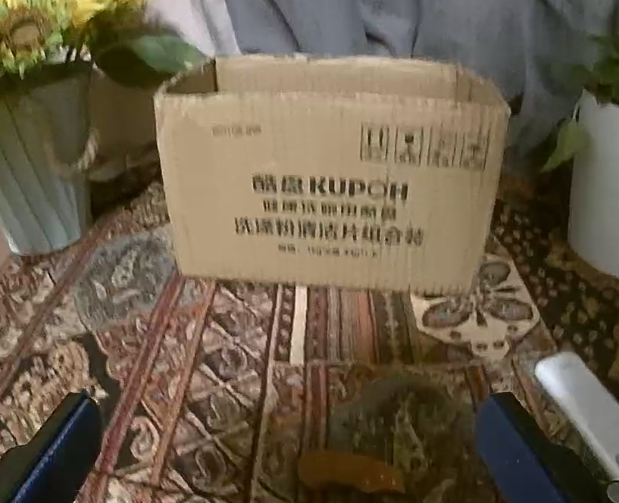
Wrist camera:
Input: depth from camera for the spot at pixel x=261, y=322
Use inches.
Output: Somewhere near 12.7 in.
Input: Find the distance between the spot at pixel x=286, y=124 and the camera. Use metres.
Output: That's 0.280 m.
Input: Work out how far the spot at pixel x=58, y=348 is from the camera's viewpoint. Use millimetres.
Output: It's roughly 291 mm from the lens.
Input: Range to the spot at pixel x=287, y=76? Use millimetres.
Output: About 402 mm.
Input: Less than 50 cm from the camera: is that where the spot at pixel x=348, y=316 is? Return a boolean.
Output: True
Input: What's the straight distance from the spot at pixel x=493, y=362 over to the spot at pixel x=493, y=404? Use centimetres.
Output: I get 20.8 cm.
